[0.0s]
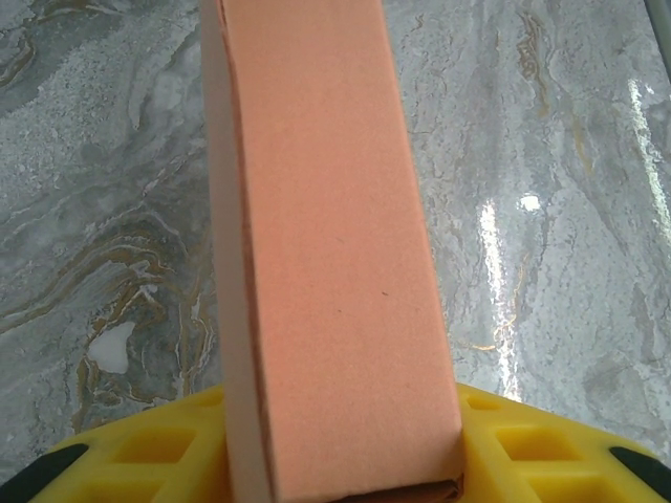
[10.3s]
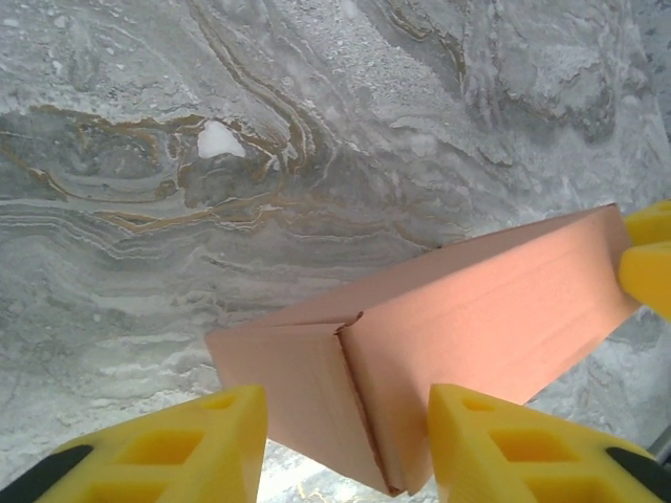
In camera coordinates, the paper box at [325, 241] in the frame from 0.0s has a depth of 68 mm.
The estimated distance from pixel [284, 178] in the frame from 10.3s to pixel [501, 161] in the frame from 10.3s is 184 mm.
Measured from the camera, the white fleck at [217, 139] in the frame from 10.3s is 187 mm away.
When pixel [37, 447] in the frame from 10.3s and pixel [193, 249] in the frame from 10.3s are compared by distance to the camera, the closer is pixel [37, 447] in the frame from 10.3s.
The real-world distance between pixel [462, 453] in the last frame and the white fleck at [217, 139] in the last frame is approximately 165 mm.
